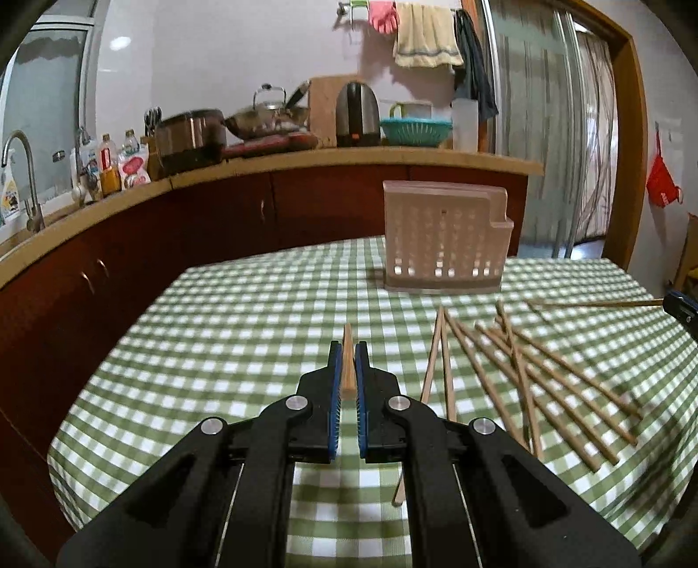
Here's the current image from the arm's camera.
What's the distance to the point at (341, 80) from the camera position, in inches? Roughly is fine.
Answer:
38 inches
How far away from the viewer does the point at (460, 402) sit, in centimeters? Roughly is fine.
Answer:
21 centimeters
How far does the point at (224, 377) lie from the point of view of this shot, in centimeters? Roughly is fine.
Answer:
25 centimeters
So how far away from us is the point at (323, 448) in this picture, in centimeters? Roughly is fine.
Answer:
6 centimeters
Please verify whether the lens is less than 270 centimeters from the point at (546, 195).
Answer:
Yes
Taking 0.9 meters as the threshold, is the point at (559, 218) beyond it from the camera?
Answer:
Yes
